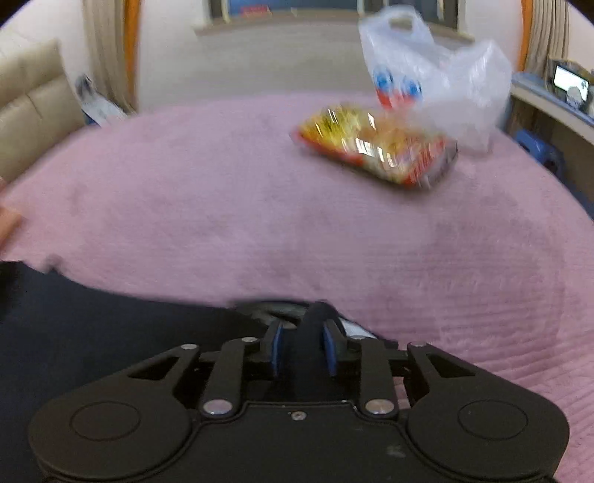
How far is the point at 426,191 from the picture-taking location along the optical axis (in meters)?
0.360

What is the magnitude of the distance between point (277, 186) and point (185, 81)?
1482mm

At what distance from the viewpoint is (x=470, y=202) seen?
34.3 cm

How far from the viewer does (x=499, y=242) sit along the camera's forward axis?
11.12 inches

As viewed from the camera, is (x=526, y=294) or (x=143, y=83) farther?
(x=143, y=83)

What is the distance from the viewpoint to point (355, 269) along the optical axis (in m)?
0.262

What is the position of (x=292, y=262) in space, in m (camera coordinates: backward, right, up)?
(-0.271, -0.008, -0.002)

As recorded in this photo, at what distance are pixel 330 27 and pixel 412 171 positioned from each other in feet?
4.411

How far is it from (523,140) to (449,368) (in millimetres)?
1732

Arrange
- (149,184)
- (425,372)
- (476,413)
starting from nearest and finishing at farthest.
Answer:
(476,413) < (425,372) < (149,184)

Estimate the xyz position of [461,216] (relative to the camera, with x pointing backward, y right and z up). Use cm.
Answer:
(-31.9, 21.3, 5.8)

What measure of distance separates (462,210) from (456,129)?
0.238m

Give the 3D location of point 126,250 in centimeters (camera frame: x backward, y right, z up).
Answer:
(-29.9, -22.0, 1.2)

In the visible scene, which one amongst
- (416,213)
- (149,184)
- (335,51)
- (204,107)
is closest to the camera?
(416,213)

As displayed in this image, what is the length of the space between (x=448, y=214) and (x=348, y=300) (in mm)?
199

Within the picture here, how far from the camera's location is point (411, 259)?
10.58 inches

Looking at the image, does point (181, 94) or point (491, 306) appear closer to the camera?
point (491, 306)

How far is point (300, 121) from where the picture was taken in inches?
22.94

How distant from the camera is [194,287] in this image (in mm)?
251

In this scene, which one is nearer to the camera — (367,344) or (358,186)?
(367,344)

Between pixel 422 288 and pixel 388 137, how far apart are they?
0.780ft

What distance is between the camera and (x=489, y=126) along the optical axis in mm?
431

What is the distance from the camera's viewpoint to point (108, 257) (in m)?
0.291
